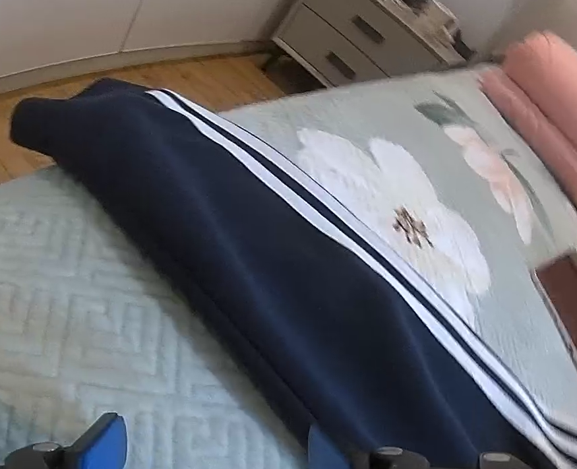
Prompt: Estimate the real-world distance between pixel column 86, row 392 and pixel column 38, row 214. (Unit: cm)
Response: 8.5 centimeters

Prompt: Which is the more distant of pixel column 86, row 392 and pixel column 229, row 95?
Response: pixel column 229, row 95

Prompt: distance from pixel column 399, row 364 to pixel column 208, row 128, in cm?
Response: 16.4 centimeters

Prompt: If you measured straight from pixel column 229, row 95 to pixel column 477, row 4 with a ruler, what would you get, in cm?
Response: 91.9 centimeters

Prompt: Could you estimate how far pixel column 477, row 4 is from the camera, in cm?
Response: 147.5 centimeters

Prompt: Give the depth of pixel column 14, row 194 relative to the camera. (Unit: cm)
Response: 19.8 centimeters

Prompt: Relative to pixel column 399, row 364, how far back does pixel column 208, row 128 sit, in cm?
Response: 4.0 centimeters

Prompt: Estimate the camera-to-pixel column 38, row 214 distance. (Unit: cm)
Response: 19.7 centimeters

